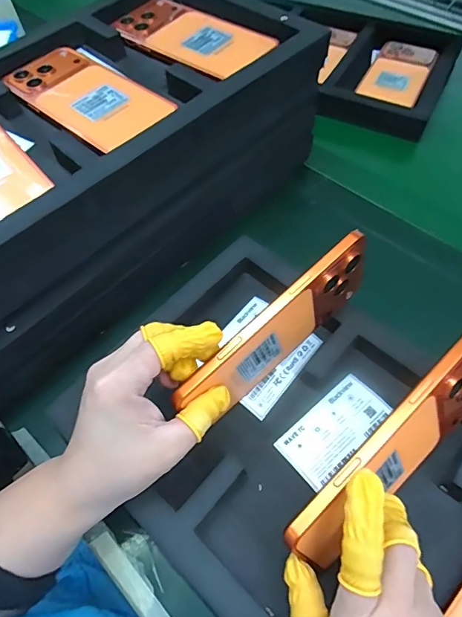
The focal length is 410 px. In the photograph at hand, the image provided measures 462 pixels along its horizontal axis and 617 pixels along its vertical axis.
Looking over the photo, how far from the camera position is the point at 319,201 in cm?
43.4

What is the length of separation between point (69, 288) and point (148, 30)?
0.271 meters

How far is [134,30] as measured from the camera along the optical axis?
0.398m

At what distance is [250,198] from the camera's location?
1.324 feet

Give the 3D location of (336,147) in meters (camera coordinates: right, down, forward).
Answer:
(0.133, -0.203, 0.520)

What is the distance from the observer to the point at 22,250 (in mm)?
267

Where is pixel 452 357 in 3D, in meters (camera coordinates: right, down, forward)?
(0.124, 0.027, 0.232)

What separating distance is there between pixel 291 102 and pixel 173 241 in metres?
0.170

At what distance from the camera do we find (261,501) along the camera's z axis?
282 mm

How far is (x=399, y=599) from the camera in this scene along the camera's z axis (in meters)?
0.190

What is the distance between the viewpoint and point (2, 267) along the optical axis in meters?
0.263

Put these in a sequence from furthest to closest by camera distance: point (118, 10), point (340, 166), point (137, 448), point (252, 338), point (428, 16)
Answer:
point (428, 16), point (340, 166), point (118, 10), point (252, 338), point (137, 448)

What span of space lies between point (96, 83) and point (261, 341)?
272mm

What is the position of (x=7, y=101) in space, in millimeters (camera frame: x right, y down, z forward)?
(-196, -181, 357)

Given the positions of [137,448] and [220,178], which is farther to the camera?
[220,178]

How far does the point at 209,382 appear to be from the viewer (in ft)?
0.833

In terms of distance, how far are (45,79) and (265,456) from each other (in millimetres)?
372

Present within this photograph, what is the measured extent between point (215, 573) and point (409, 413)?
14.7 cm

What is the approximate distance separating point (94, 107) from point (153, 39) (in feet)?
0.360

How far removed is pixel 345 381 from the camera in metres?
0.320

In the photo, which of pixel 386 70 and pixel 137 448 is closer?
pixel 137 448

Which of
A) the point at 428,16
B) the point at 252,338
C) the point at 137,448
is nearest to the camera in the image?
the point at 137,448

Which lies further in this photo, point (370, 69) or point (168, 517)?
point (370, 69)
